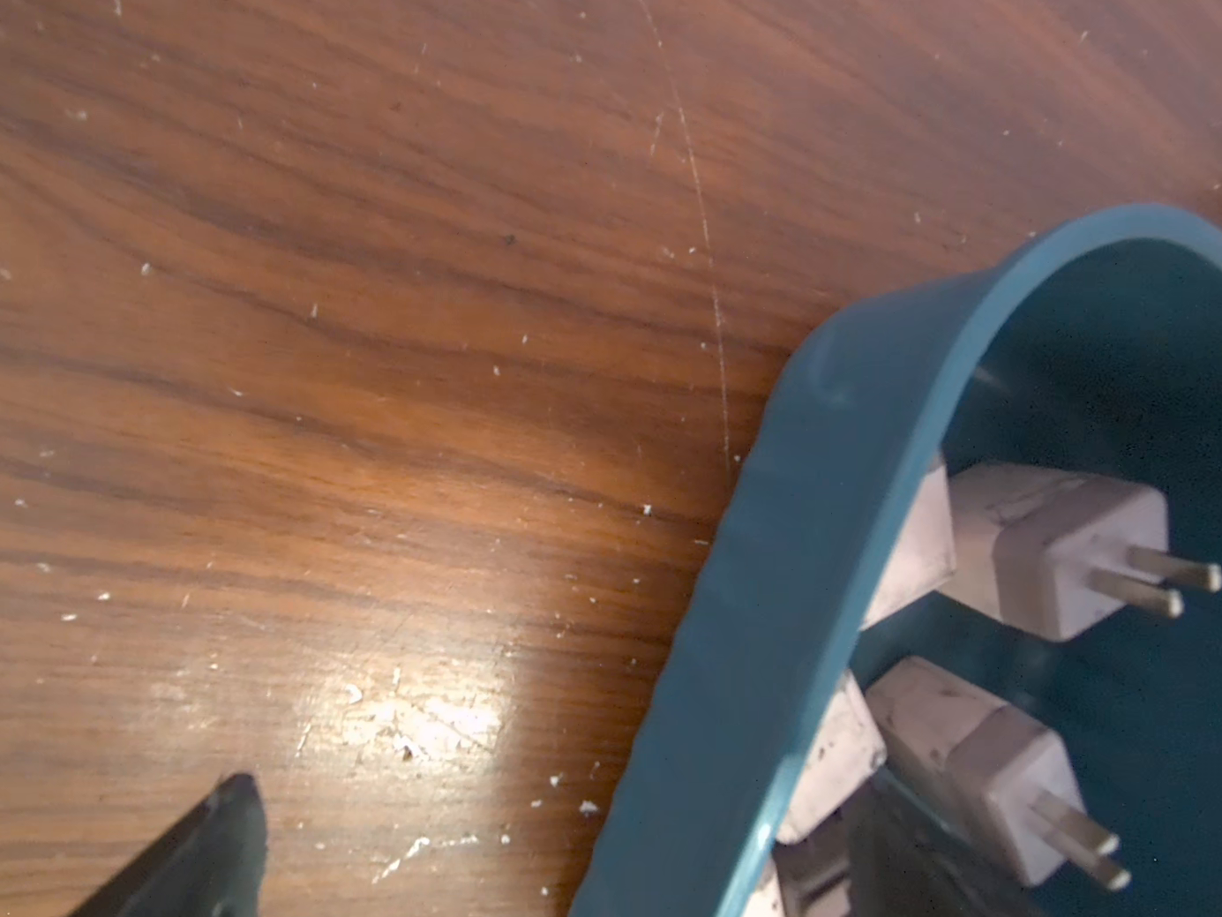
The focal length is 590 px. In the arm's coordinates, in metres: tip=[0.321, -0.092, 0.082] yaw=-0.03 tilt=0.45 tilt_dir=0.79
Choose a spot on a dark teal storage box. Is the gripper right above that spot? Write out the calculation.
Dark teal storage box: at (1132, 354)
Spot straight below the gripper: (473, 601)
Offset right in the picture ≈ 0.165 m
Offset up in the picture ≈ 0.057 m
Picture right, in the arm's axes = (cos(yaw), sin(yaw)) = (cos(-0.03), sin(-0.03)) = (1.000, -0.030)
Picture up, in the arm's axes = (-sin(yaw), cos(yaw)) = (0.030, 1.000)
Move = offset right × picture right + offset up × picture up = 0.165 × (1.000, -0.030) + 0.057 × (0.030, 1.000) = (0.167, 0.052) m
New position = tip + move = (0.321, -0.092) + (0.167, 0.052) = (0.488, -0.040) m
Length of the move = √(0.167² + 0.052²) = 0.175 m
Lined up (within 0.02 m)? 0.175 ≥ 0.02, so no
